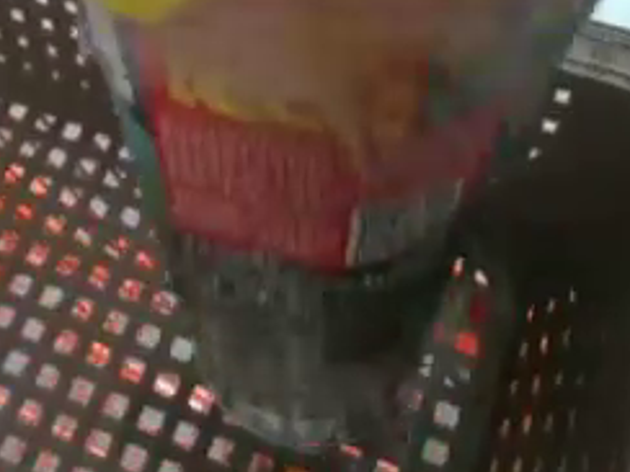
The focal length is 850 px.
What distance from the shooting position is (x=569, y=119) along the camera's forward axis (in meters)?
0.216

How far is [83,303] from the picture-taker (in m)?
0.270

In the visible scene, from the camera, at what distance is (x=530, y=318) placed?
0.875 ft

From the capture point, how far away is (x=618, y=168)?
0.719 ft

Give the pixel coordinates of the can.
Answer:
(321, 199)

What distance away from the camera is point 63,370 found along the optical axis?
10.33 inches

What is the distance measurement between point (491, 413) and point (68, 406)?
12.8 cm

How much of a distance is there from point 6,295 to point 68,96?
0.228 feet

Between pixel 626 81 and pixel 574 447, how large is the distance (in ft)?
0.282

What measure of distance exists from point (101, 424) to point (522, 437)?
0.121m

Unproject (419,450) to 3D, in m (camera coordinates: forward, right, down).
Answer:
(0.260, 0.030, 0.063)

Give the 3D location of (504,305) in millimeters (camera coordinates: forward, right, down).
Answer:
(274, 59, 21)

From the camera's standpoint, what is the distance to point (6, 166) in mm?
286

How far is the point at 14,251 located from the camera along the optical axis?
27.5 cm

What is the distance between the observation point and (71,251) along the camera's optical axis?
0.276 meters
